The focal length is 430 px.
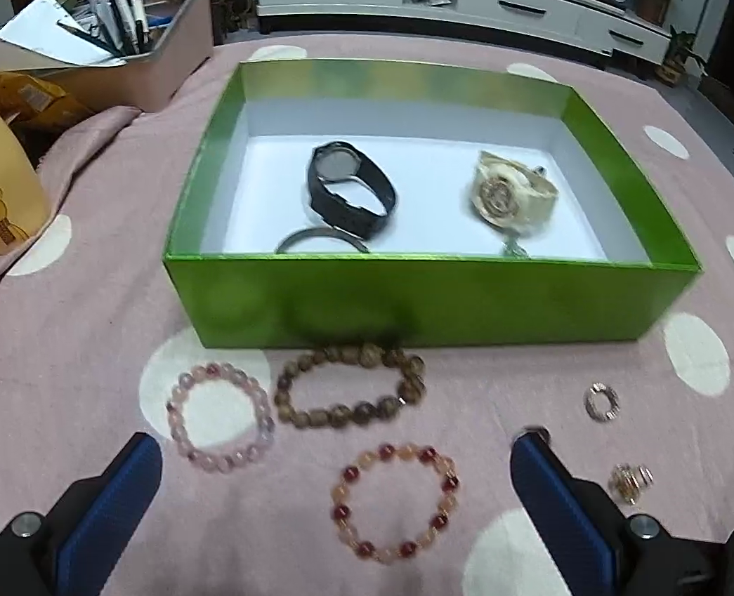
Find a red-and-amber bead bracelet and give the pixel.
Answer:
(395, 502)

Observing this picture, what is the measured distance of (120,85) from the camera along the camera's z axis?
0.33 m

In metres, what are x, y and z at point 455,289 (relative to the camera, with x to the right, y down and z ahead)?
(0.039, -0.004, 0.190)

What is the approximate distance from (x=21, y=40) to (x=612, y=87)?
2.505ft

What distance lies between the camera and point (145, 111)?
0.37 m

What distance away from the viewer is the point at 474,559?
0.17 m

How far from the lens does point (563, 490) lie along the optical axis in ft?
0.27

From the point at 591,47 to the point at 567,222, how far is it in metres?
2.03

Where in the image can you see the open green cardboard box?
(425, 303)

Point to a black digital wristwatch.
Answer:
(351,186)

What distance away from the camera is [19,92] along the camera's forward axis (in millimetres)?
256

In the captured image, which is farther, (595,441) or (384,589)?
(595,441)

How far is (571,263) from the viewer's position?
17.8cm

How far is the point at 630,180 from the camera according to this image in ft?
0.82

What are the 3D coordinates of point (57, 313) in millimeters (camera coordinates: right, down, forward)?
(-197, 8, 225)

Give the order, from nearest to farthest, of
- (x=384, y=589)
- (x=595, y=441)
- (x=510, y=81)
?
(x=384, y=589) < (x=595, y=441) < (x=510, y=81)

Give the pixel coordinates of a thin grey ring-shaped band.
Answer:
(321, 239)

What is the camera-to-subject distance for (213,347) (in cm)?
22.2

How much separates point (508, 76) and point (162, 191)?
0.29m

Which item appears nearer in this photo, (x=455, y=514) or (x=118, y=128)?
(x=455, y=514)

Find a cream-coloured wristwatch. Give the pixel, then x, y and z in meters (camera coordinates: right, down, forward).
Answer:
(507,194), at (0.093, -0.068, 0.270)

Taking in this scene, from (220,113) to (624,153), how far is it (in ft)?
0.89

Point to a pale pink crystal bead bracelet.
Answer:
(222, 415)
